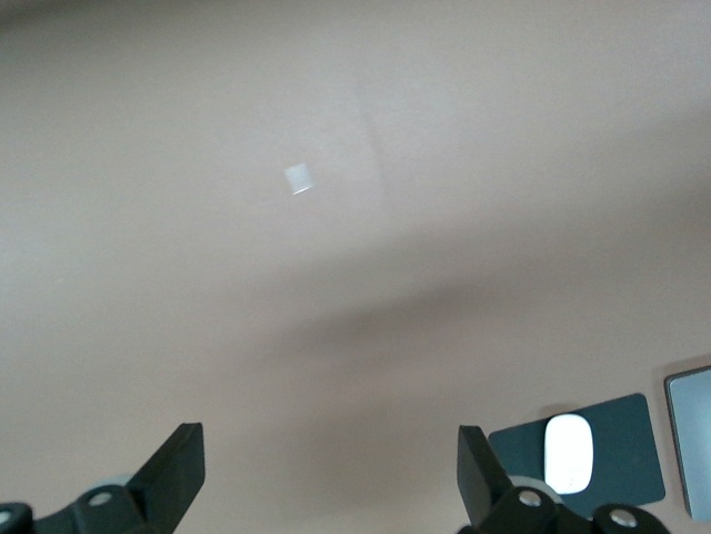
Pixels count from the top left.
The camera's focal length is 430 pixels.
Which of the point at [368, 89] and the point at [360, 477] is at the greater distance from the camera?
the point at [360, 477]
Verify: the point at [192, 460] has smaller depth from the camera than the point at [598, 487]. (Y/N)
Y
Which of these two is further from the camera: the point at [396, 424], the point at [386, 69]?
the point at [396, 424]
Say the depth of the point at [628, 181].
49.0 centimetres
I'm wondering how far the point at [628, 181] is from the point at [386, 69].
30.4 centimetres
